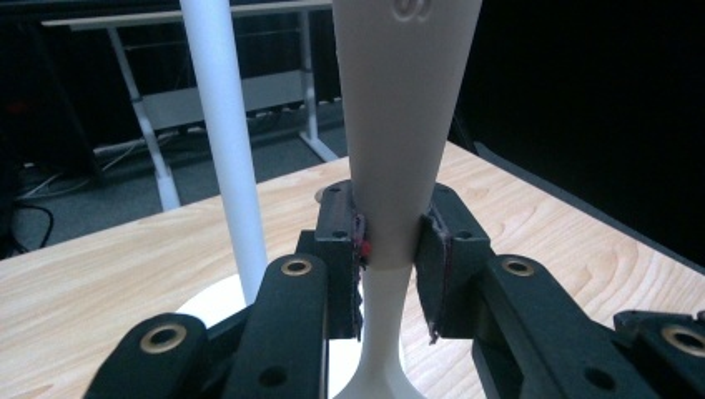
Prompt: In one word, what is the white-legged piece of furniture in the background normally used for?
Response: Working

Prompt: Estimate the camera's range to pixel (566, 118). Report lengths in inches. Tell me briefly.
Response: Around 53.8 in.

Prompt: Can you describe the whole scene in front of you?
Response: My dark gripper jaws are holding a pale, tapered object above a light wood-grain tabletop. A thin white pole rises from a round white base to the left. Behind the table are a desk with white legs, some cables on a grey floor and dark surroundings.

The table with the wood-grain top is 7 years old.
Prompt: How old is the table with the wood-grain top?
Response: 7 years

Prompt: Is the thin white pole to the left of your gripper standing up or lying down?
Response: Standing up

